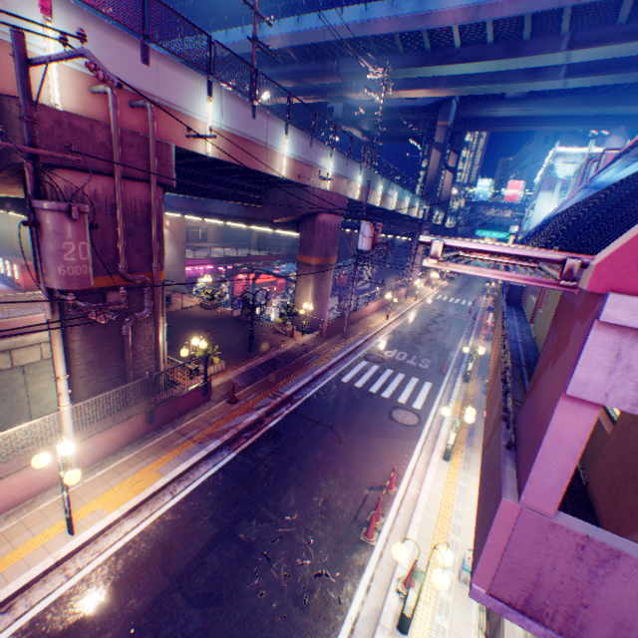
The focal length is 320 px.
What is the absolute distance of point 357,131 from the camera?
55281 mm

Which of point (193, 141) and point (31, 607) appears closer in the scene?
point (31, 607)

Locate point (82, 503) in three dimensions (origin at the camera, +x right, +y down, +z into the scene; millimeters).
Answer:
(-5949, 4647, 8016)

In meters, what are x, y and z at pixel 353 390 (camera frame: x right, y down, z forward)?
(1.69, 3.49, 15.63)

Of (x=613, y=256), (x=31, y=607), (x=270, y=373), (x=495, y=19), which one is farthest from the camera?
(x=495, y=19)

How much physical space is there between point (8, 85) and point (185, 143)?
4.89 meters

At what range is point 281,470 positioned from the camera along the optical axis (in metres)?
10.2

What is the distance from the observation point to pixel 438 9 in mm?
27391

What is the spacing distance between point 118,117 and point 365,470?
41.7 feet

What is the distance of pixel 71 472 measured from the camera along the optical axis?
6.55 m

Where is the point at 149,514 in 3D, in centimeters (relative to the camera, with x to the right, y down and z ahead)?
(-435, 502, 817)

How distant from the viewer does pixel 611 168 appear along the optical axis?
423 inches

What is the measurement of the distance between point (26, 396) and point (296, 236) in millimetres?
62624

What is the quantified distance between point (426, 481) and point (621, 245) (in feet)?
32.8

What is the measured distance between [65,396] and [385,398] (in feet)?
39.9

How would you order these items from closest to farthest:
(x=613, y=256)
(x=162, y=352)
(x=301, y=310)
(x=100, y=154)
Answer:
(x=613, y=256), (x=100, y=154), (x=162, y=352), (x=301, y=310)

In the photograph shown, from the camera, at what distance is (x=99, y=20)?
849cm

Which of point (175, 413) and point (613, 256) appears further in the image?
point (175, 413)

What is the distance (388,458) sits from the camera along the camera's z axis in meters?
11.3

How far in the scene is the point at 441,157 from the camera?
44.3 metres

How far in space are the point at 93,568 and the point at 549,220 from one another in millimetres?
16626

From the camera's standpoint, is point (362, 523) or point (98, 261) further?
point (98, 261)

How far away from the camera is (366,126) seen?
5459 cm
